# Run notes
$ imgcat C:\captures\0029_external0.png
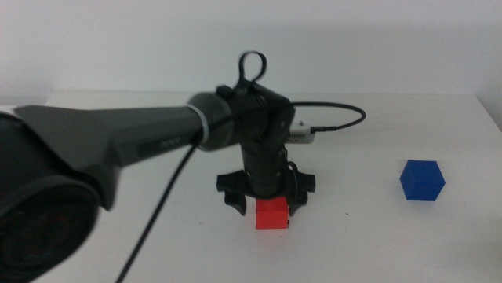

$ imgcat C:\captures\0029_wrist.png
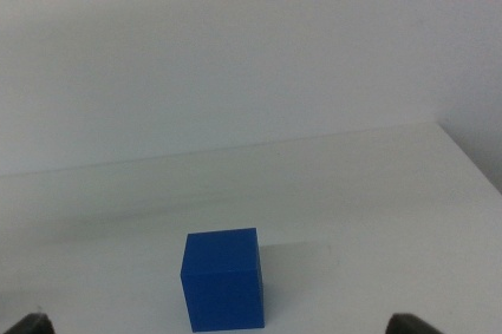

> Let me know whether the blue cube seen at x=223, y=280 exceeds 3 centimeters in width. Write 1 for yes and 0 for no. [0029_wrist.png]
1
